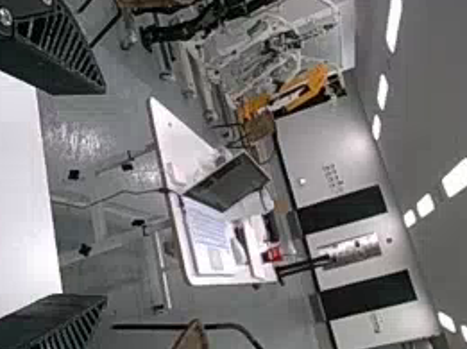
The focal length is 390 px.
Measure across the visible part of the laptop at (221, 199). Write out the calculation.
Physical size ≈ 36.1 cm
Edge pixels: (197, 272), (236, 155)
Apparent size = √((236 - 197)² + (272 - 155)²) = 123 px
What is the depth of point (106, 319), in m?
1.769
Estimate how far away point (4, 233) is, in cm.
45.1
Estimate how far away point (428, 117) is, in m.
5.425
